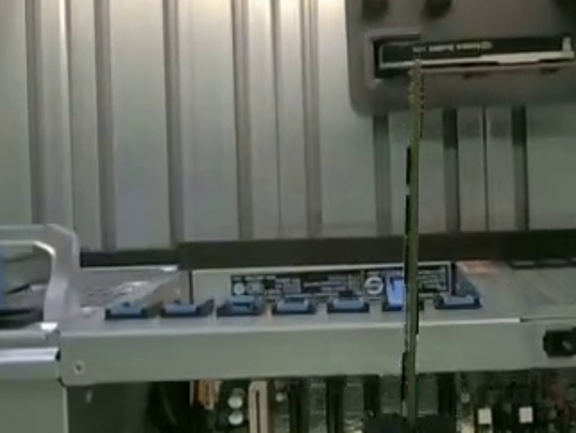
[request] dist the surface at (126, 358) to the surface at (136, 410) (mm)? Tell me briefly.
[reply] Best guess: 87 mm.
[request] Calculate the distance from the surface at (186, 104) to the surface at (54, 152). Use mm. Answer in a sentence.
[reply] My estimate is 81 mm.
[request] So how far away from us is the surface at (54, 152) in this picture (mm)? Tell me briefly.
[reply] Approximately 421 mm.
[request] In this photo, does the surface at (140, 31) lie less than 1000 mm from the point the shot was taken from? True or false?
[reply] true
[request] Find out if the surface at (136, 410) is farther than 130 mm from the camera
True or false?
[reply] true
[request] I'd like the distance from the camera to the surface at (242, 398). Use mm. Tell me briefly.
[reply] 394 mm from the camera.
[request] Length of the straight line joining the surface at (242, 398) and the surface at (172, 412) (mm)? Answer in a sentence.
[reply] I'd say 61 mm.
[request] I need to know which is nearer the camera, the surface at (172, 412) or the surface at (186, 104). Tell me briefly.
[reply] The surface at (172, 412).
